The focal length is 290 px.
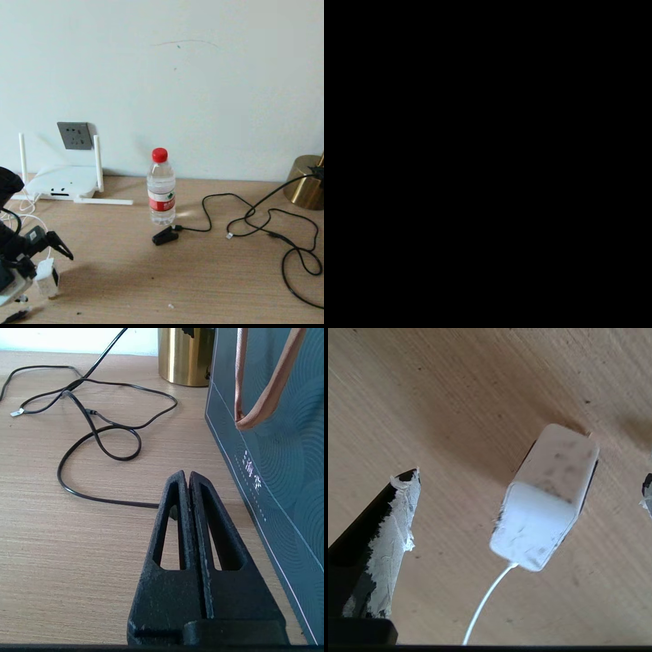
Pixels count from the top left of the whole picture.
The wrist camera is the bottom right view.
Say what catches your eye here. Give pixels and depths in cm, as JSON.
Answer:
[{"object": "adapter", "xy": [545, 497], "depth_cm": 11.3}]

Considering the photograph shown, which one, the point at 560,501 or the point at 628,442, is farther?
the point at 628,442

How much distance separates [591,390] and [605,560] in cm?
10.6

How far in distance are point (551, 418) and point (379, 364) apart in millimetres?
110

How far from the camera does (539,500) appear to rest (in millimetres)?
113

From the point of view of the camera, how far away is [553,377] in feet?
0.487

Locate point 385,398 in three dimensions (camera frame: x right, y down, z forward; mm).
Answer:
(-66, -58, 191)

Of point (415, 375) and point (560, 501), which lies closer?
point (560, 501)

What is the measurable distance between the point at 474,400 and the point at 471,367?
17 mm

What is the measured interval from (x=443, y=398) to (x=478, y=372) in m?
0.027

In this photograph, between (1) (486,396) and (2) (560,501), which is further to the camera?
(1) (486,396)

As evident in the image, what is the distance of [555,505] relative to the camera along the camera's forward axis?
0.112 metres

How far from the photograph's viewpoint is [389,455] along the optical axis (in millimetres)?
211

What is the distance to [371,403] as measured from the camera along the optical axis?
0.197 metres

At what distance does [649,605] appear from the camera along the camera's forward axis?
18.9cm

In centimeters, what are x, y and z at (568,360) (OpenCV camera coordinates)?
(3.9, -6.4, 14.3)

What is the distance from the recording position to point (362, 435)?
212 millimetres

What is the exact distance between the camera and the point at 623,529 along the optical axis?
0.562 feet
